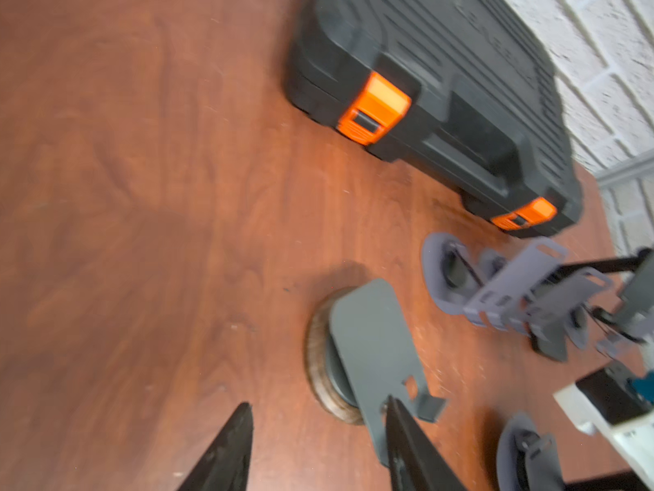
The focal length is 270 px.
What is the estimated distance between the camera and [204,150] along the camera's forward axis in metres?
0.198

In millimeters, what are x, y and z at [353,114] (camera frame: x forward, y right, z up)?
(230, 22, 100)

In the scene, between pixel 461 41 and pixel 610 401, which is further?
pixel 461 41

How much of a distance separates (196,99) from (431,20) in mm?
214

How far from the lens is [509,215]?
12.58 inches

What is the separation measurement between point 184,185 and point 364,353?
0.525 ft

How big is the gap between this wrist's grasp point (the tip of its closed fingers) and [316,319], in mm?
106

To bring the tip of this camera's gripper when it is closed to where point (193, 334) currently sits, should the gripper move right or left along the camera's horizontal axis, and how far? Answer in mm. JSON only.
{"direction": "left", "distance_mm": 78}

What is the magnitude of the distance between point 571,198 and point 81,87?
0.446m

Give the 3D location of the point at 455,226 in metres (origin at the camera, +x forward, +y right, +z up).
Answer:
(0.323, 0.148, 0.020)

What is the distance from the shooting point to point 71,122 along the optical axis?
0.162 metres

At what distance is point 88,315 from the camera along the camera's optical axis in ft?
0.464

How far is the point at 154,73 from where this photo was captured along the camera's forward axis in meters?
0.196

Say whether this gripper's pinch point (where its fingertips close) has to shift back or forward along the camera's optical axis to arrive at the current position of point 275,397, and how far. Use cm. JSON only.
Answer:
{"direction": "forward", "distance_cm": 8.1}

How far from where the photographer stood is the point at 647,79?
483mm

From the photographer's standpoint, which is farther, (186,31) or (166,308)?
(186,31)

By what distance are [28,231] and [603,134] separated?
0.874m

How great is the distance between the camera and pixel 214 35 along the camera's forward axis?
23.0cm

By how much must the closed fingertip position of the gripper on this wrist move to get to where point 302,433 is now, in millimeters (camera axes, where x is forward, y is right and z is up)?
(84, -14, -62)

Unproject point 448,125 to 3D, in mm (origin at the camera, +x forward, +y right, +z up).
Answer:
(272, 117, 108)

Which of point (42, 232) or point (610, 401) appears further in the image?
point (610, 401)

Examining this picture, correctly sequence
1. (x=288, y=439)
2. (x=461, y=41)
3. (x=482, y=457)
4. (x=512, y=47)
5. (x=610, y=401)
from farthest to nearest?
1. (x=512, y=47)
2. (x=461, y=41)
3. (x=482, y=457)
4. (x=610, y=401)
5. (x=288, y=439)

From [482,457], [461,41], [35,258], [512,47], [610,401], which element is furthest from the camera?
[512,47]

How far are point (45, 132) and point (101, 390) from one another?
13.8cm

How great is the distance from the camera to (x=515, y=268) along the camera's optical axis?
0.746ft

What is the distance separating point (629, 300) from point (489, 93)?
248 millimetres

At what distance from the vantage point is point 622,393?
20.0cm
